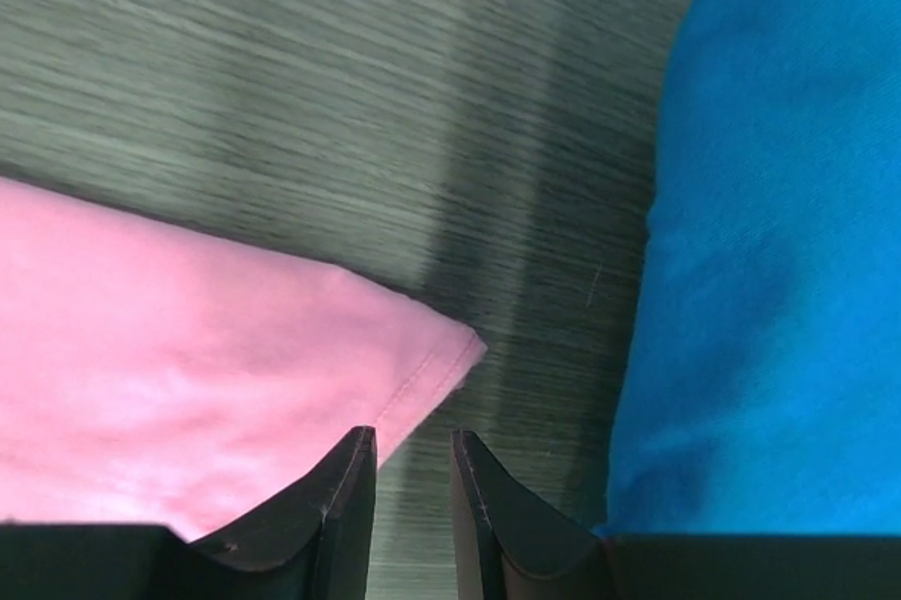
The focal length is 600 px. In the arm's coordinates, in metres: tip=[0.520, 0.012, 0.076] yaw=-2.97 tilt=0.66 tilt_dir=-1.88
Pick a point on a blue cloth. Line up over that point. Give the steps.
Blue cloth: pixel (762, 419)
Going straight down, the gripper lands at: (367, 386)
Offset right in the image ≈ 0.048 m
Offset up in the image ≈ 0.020 m (measured parallel to the ground, though from here the point appears below the landing spot)
Image right, in the arm's axes = (cos(yaw), sin(yaw)) = (cos(-2.97), sin(-2.97)) = (-0.985, -0.171)
Image up, in the arm's axes = (-sin(yaw), cos(yaw)) = (0.171, -0.985)
Move = offset right × image right + offset up × image up = 0.048 × (-0.985, -0.171) + 0.020 × (0.171, -0.985) = (-0.044, -0.028) m
New position = tip + move = (0.520, 0.012) + (-0.044, -0.028) = (0.476, -0.016) m
Length of the move = √((-0.044)² + (-0.028)²) = 0.052 m
Already lined up (within 0.02 m)? 0.052 ≥ 0.02, so no
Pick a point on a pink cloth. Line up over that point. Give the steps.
Pink cloth: pixel (135, 370)
Going straight down, the gripper lands at: (367, 386)
Offset right in the image ≈ -0.066 m
Offset up in the image ≈ 0.008 m
Image right, in the arm's axes = (cos(yaw), sin(yaw)) = (cos(-2.97), sin(-2.97)) = (-0.985, -0.171)
Image up, in the arm's axes = (-sin(yaw), cos(yaw)) = (0.171, -0.985)
Move = offset right × image right + offset up × image up = -0.066 × (-0.985, -0.171) + 0.008 × (0.171, -0.985) = (0.066, 0.003) m
New position = tip + move = (0.520, 0.012) + (0.066, 0.003) = (0.586, 0.015) m
Length of the move = √(0.066² + 0.003²) = 0.066 m
Already lined up (within 0.02 m)? 0.066 ≥ 0.02, so no
